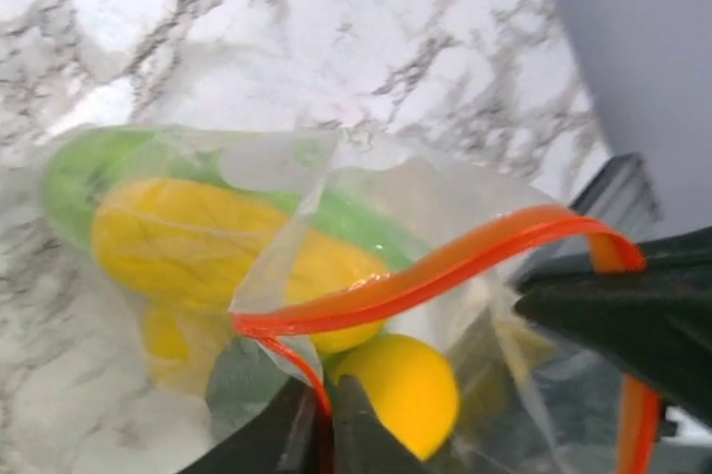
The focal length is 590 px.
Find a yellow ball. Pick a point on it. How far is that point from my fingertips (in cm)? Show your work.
Where the fingertips would meet: at (324, 388), depth ≈ 14.9 cm
Yellow ball: at (408, 381), depth ≈ 29.3 cm
Forward = object depth - fingertip depth = 29.3 - 14.9 = 14.4 cm
Right of the fingertips ≈ 3.5 cm
Down from the fingertips ≈ 1.5 cm
Distance = √(forward² + right² + down²) = √(14.4² + 3.5² + 1.5²) = 14.9 cm
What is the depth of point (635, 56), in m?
0.589
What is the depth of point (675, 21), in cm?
54.7
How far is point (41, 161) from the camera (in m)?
0.307
